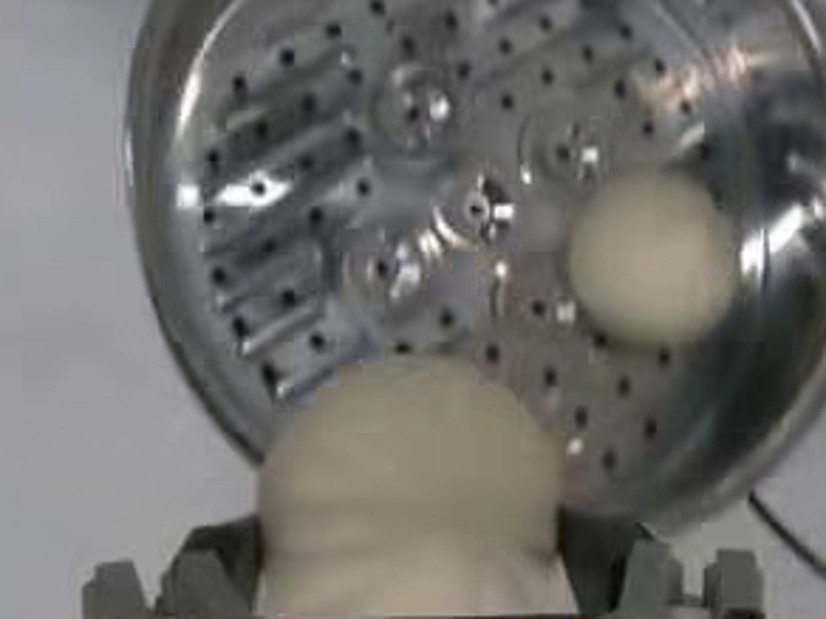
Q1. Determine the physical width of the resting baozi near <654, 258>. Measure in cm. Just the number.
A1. 6.8

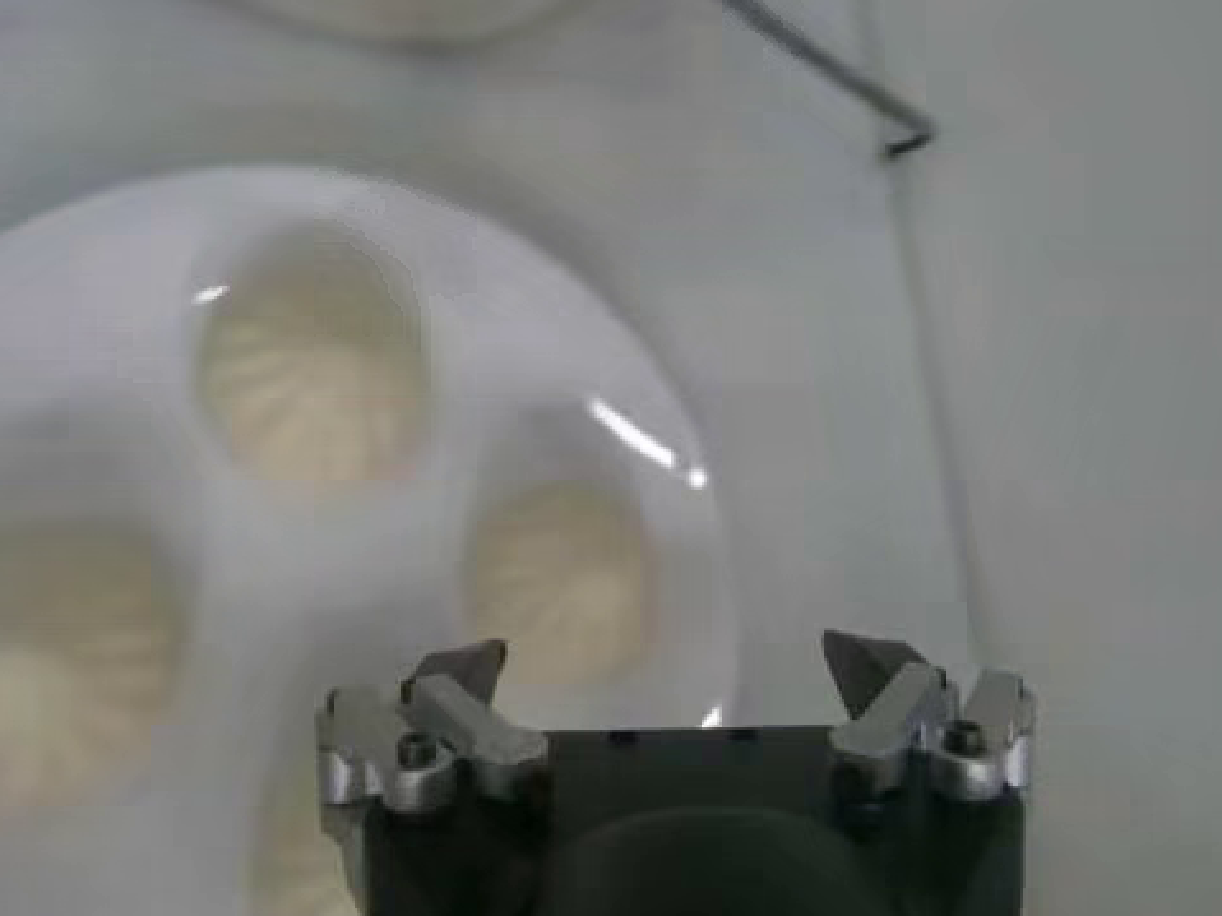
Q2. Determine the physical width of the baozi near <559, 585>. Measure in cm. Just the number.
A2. 8.2

